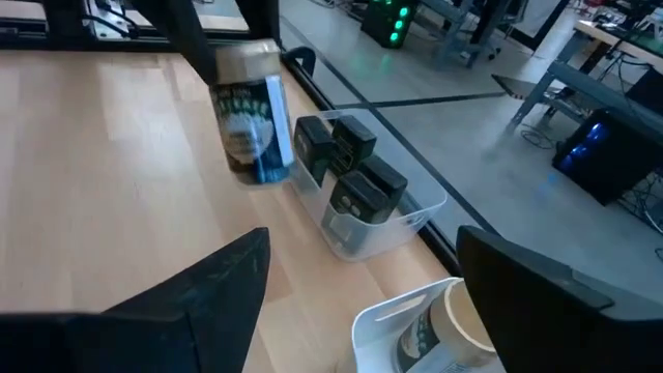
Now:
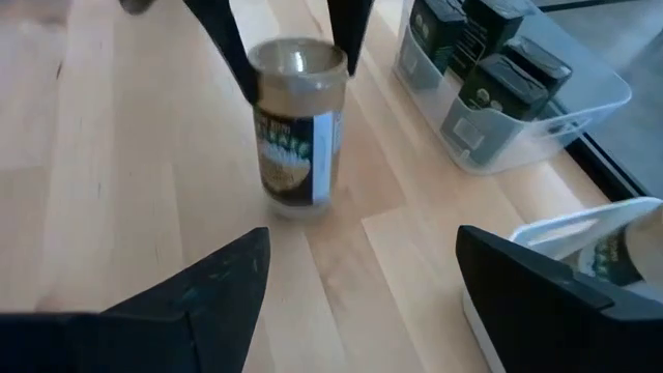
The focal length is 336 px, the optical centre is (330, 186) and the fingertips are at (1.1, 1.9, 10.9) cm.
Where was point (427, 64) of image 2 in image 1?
[306, 174]
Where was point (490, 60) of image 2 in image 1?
[350, 175]
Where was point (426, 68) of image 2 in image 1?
[306, 177]
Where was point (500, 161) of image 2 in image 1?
[367, 249]
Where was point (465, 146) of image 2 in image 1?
[339, 239]
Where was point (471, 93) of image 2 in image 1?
[338, 199]
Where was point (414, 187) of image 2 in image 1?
[299, 275]
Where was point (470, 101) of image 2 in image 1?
[338, 204]
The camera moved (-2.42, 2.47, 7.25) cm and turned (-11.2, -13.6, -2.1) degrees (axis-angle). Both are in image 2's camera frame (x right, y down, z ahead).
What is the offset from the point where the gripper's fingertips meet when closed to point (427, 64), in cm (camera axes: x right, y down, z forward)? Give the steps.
In image 1: (306, 174)
Lens distortion: small
Without the rotation = (306, 174) rotated by (11.2, 13.6, 2.1) degrees = (389, 107)
Disparity in y = 107 - 64 = 43 px
Pixels from centre = 107 - 186 = -79 px
Depth = (focal length * move down - pixels from centre * move ahead) / disparity = (336 * 2.47 - (-79) * 7.25) / 43 = (829.92 - (-572.75)) / 43 = 1402.67 / 43 = 32.6 cm
Right of the camera = (x - centre x) * depth / focal length = (427 - 330) * 32.6 / 336 = 9.4 cm
Down from the camera = (y - centre y) * depth / focal length = (64 - 186) * 32.6 / 336 = -11.8 cm
From the fingertips = (right, down, depth) - fingertips = (9.4, -11.8, 32.6) - (1.1, 1.9, 10.9) = (8.3, -13.7, 21.7) cm
Between the fingers? no
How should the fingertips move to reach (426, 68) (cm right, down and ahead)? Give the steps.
In image 1: (306, 177)
Lens distortion: small
Without the rotation = (306, 177) rotated by (11.2, 13.6, 2.1) degrees = (389, 110)
Disparity in y = 110 - 68 = 42 px
Pixels from centre = 110 - 186 = -76 px
Depth = (focal length * move down - pixels from centre * move ahead) / disparity = (336 * 2.47 - (-76) * 7.25) / 42 = (829.92 - (-551)) / 42 = 1380.92 / 42 = 32.9 cm
Right of the camera = (x - centre x) * depth / focal length = (426 - 330) * 32.9 / 336 = 9.4 cm
Down from the camera = (y - centre y) * depth / focal length = (68 - 186) * 32.9 / 336 = -11.6 cm
From the fingertips = (right, down, depth) - fingertips = (9.4, -11.6, 32.9) - (1.1, 1.9, 10.9) = (8.3, -13.5, 22.0) cm
Between the fingers? no
